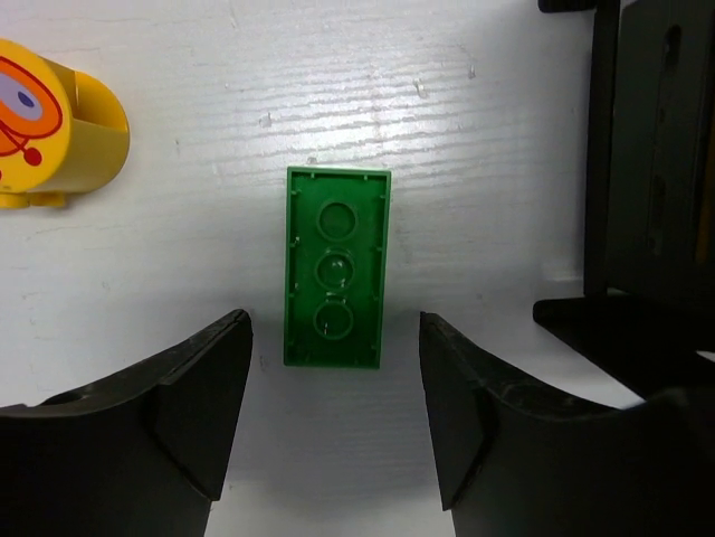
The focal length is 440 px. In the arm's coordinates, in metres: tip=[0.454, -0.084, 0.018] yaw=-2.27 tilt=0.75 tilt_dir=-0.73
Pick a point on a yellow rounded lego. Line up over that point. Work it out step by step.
Yellow rounded lego: at (50, 123)
Going straight down, the gripper lands at: (333, 322)
Gap right in the image ~ -0.072 m
Gap up in the image ~ 0.059 m
Image right, in the arm's axes = (cos(yaw), sin(yaw)) = (cos(-2.27), sin(-2.27)) = (-0.644, -0.765)
Image up, in the arm's axes = (-sin(yaw), cos(yaw)) = (0.765, -0.644)
Move = gap right * image right + gap up * image up = -0.072 * (-0.644, -0.765) + 0.059 * (0.765, -0.644) = (0.092, 0.017) m
New position = tip + move = (0.454, -0.084) + (0.092, 0.017) = (0.546, -0.067) m
Length of the move = sqrt(0.092**2 + 0.017**2) = 0.094 m
Lined up to begin with (within 0.02 m)? 0.094 >= 0.02, so no
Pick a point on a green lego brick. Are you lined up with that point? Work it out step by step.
Green lego brick: at (335, 266)
Going straight down, the gripper lands at: (333, 322)
Gap right in the image ~ 0.001 m
Gap up in the image ~ 0.019 m
Image right, in the arm's axes = (cos(yaw), sin(yaw)) = (cos(-2.27), sin(-2.27)) = (-0.644, -0.765)
Image up, in the arm's axes = (-sin(yaw), cos(yaw)) = (0.765, -0.644)
Move = gap right * image right + gap up * image up = 0.001 * (-0.644, -0.765) + 0.019 * (0.765, -0.644) = (0.014, -0.013) m
New position = tip + move = (0.454, -0.084) + (0.014, -0.013) = (0.468, -0.097) m
Length of the move = sqrt(0.014**2 + (-0.013)**2) = 0.019 m
Lined up (within 0.02 m)? 0.019 < 0.02, so yes
